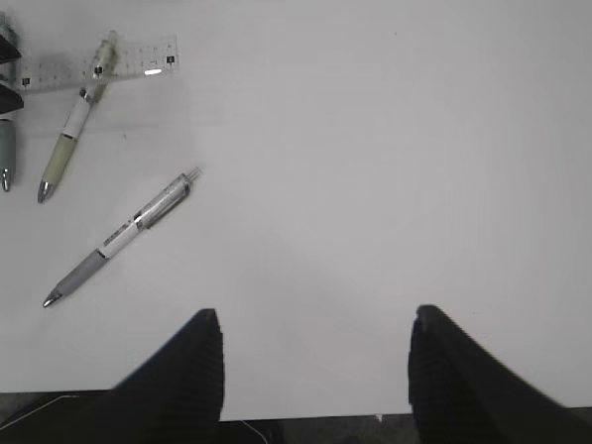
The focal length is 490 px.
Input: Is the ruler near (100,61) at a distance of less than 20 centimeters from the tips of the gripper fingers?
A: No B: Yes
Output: A
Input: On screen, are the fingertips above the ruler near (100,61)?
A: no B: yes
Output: A
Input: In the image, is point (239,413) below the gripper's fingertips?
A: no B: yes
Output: B
